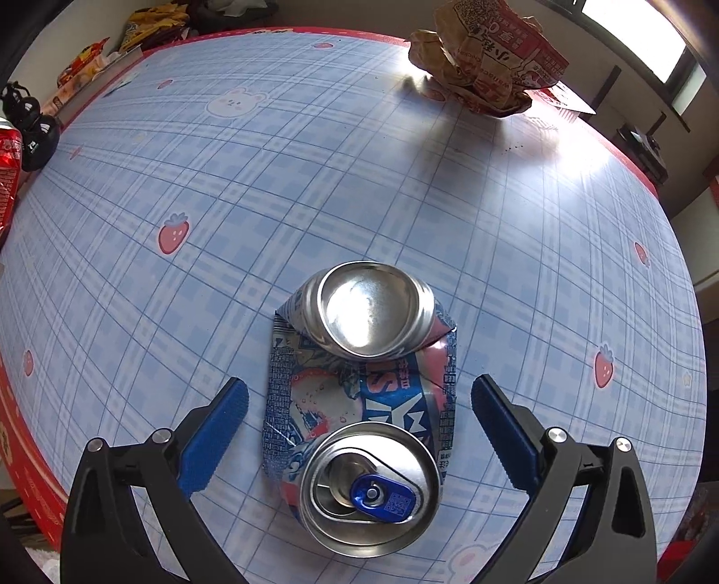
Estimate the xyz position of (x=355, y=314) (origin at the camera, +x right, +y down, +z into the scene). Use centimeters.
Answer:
(-0.1, 0.6, 10.4)

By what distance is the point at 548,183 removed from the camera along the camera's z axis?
0.174m

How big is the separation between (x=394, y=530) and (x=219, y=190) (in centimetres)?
20.2

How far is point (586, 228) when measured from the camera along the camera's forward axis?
0.163 m

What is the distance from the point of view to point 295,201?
151 millimetres

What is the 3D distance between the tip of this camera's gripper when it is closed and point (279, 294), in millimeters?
55

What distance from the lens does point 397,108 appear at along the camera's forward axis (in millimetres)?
189

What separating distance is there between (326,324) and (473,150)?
0.176 metres

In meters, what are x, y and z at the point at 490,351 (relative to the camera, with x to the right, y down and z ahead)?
(0.067, 0.027, 0.128)

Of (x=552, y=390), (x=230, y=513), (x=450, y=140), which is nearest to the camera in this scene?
(x=230, y=513)

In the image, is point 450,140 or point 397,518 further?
point 450,140

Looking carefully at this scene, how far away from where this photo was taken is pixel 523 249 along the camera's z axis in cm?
15.0

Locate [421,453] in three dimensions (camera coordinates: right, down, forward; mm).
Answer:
(23, 56, 88)

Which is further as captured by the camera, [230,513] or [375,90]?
[375,90]

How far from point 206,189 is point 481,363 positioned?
19.4 centimetres

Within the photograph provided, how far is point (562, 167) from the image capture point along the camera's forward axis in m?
0.186

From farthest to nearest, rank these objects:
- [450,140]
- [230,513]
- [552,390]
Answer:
[450,140] → [552,390] → [230,513]

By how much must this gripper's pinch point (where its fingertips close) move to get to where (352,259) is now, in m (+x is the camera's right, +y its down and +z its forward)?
(-0.004, -0.057, 0.011)

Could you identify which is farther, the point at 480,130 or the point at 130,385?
the point at 480,130

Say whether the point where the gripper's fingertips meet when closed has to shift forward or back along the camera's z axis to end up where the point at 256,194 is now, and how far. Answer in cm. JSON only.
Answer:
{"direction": "forward", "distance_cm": 2.3}

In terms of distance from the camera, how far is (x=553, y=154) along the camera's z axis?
19.1 cm

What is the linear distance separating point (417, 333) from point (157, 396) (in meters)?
0.133

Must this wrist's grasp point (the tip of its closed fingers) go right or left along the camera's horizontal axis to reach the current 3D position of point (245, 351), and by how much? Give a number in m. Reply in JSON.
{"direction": "left", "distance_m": 0.055}

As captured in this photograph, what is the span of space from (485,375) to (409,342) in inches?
1.46

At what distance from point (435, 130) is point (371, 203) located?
0.097m

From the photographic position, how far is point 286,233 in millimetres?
144

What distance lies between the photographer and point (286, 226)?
0.145 meters
